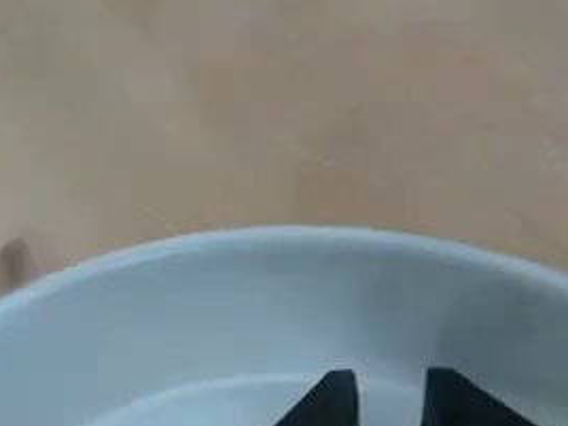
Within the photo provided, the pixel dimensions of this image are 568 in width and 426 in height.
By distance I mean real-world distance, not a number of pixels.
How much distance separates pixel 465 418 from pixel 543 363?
38 millimetres

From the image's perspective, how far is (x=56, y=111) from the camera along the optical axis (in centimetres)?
16.8

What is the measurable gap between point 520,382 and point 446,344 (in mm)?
14

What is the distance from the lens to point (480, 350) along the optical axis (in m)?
0.118

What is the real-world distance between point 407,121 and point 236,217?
4.1cm

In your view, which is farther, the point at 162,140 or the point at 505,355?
the point at 162,140

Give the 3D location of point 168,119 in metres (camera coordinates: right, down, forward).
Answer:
(-0.025, -0.020, 0.157)

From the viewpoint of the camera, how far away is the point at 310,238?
123 millimetres

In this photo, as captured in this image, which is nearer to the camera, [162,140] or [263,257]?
[263,257]

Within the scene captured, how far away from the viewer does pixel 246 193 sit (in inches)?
5.84

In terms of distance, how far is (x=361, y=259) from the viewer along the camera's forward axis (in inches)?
4.75

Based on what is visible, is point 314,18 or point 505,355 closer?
point 505,355

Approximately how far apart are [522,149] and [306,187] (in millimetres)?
43

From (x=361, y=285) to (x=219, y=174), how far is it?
0.148 ft

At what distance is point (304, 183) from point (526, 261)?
4.9 cm

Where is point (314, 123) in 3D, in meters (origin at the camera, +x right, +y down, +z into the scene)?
(0.007, -0.018, 0.145)

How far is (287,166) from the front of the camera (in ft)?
0.479

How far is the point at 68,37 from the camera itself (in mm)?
170

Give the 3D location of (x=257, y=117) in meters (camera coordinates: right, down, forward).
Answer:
(-0.005, -0.020, 0.150)

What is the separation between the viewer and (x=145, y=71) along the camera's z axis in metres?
0.161

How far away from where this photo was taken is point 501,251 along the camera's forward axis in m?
0.128
